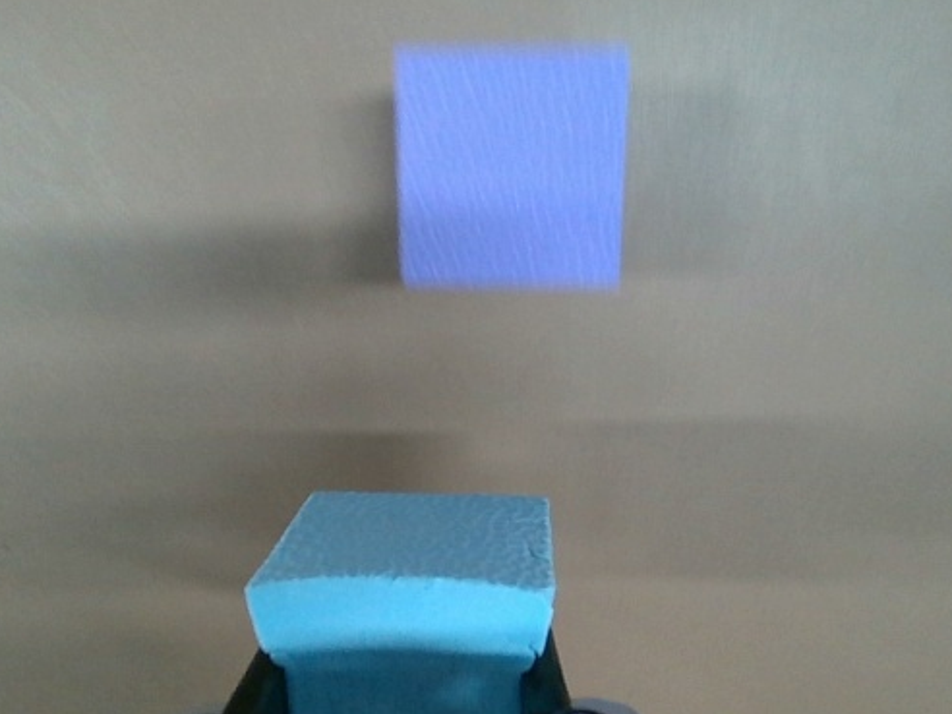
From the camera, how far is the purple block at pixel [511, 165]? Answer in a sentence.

The depth of the purple block at pixel [511, 165] is 190 millimetres.

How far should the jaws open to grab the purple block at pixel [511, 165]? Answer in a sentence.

The purple block at pixel [511, 165] has a width of 58 millimetres.

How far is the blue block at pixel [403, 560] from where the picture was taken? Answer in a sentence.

Seen from the camera, the blue block at pixel [403, 560] lies at a depth of 140 millimetres.

